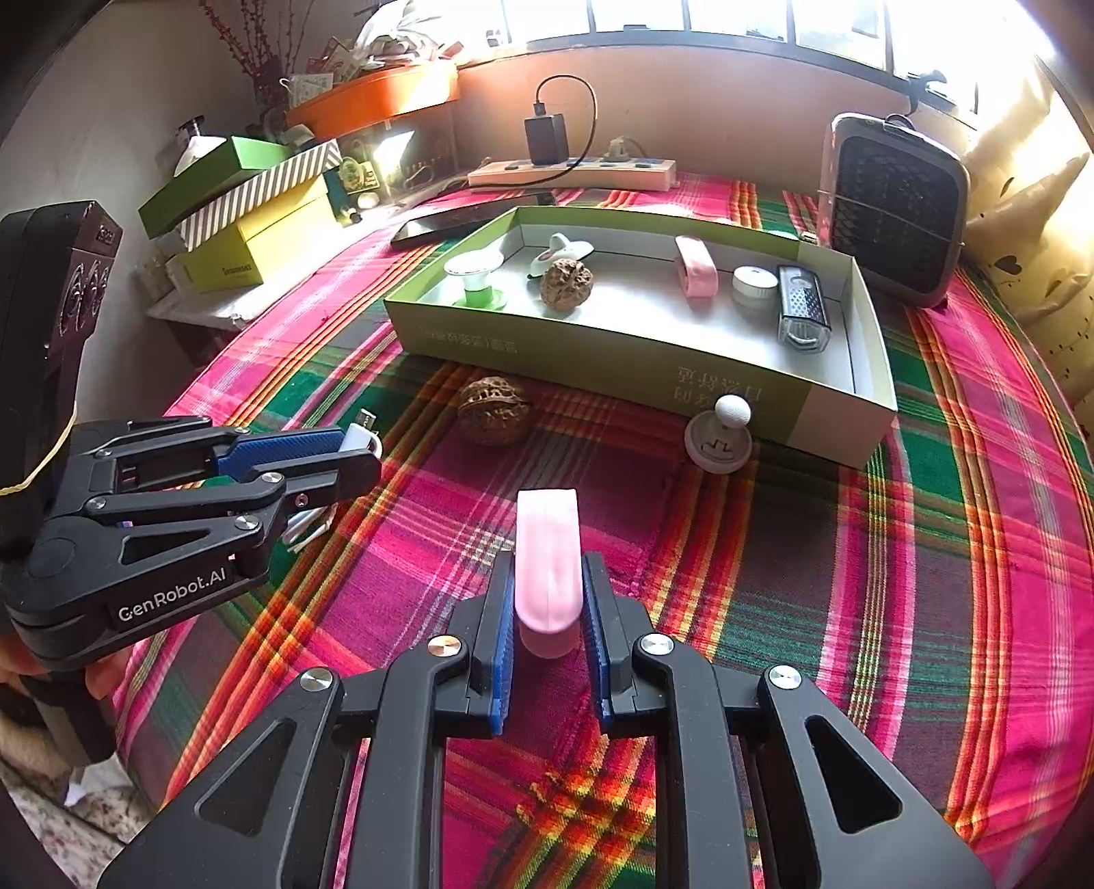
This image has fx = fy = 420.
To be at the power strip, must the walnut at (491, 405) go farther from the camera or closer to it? Farther.
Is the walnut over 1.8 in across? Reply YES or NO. NO.
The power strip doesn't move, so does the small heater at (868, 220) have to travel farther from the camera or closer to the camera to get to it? Farther.
